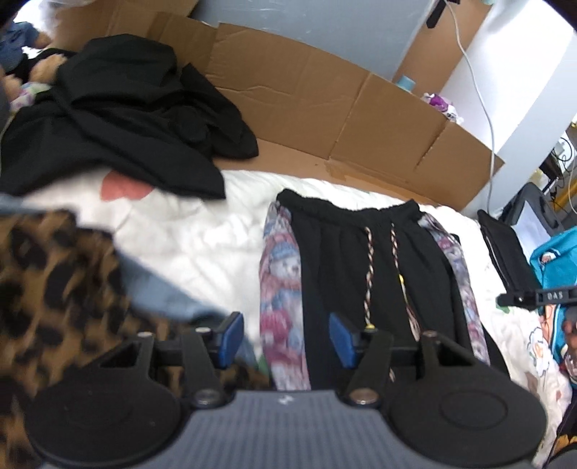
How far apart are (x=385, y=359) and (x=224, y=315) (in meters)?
0.165

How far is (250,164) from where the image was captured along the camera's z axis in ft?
1.484

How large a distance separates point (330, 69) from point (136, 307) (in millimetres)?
489

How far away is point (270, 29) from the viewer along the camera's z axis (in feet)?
1.165

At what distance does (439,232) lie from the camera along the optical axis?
43.7cm

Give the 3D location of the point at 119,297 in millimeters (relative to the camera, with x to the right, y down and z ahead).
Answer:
(-104, 26, 143)

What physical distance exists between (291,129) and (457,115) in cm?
43.6

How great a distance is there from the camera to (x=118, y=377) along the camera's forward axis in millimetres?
60

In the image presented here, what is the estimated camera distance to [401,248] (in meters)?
0.378

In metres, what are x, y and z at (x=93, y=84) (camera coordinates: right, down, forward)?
(-0.252, -0.225, 0.227)

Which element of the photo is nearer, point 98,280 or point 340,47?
point 98,280

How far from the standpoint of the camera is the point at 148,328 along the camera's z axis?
0.489 feet

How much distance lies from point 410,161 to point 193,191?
49.4 centimetres

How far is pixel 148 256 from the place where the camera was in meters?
0.226

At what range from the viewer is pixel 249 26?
349mm

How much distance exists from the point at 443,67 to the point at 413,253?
714 mm

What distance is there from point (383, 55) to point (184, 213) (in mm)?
496

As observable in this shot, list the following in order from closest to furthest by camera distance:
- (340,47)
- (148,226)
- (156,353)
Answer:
1. (156,353)
2. (148,226)
3. (340,47)

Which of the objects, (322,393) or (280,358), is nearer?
(322,393)

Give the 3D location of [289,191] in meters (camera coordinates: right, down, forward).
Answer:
(0.004, -0.087, 0.362)

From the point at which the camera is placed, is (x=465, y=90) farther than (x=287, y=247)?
Yes

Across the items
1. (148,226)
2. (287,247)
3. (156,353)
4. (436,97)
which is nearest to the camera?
(156,353)

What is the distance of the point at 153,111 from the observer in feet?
0.961
